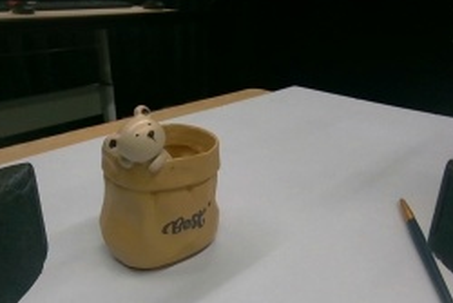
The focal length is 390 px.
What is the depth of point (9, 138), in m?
1.845
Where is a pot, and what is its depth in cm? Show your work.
Location: (160, 205)
Edges: (104, 186), (217, 189)
Span in the image = √((217 − 104)² + (189 − 186)²) = 113 px
Actual span ≈ 7.3 cm
Depth = focal length × actual span ÷ span in the image = 390 × 7.3 ÷ 113 = 25.2 cm
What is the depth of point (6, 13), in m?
1.271
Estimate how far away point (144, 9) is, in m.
1.523
